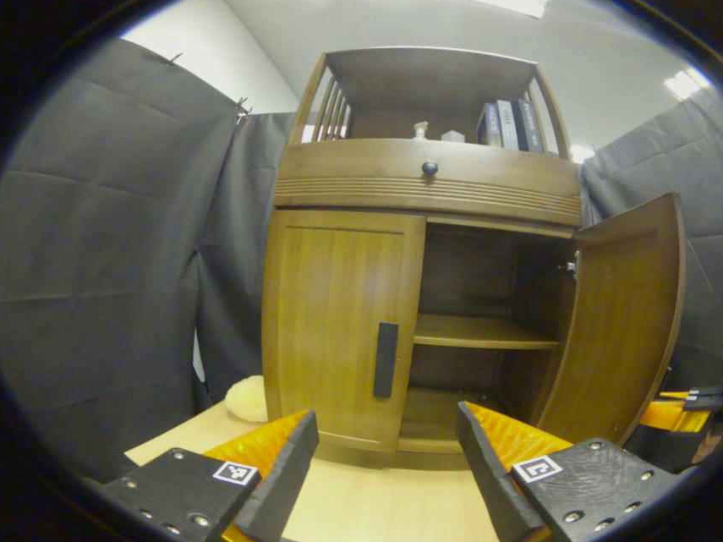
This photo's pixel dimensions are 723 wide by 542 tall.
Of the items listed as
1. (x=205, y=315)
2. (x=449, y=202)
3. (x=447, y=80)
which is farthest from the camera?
(x=205, y=315)

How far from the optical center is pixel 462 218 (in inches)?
17.05

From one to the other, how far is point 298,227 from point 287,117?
1123 mm

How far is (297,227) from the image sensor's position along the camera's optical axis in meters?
0.490

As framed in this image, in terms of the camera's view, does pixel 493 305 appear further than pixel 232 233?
No

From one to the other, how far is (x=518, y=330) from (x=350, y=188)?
50.8cm

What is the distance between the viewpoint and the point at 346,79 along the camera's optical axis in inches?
26.92

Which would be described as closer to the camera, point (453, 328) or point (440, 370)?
point (453, 328)

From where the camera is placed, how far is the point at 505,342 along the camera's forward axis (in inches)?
16.88

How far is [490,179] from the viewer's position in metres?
0.416

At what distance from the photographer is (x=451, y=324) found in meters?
0.600

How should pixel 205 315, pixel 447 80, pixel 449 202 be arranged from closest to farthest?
1. pixel 449 202
2. pixel 447 80
3. pixel 205 315

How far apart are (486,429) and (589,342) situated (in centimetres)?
33.7

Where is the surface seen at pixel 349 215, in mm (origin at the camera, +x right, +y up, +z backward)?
(-22, 112, -469)

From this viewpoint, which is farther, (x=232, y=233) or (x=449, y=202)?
(x=232, y=233)

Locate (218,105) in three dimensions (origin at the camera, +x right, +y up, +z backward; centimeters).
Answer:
(-77.8, 99.1, -102.0)

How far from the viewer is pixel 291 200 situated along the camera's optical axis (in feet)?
1.635

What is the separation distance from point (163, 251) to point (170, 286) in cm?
15.7

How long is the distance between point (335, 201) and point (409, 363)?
1.154 feet

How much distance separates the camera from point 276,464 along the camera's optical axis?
8.2 centimetres

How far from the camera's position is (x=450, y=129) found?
80.3cm

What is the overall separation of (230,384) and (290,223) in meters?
1.007

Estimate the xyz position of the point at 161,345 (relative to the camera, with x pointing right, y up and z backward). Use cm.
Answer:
(-79.2, -31.9, -80.6)
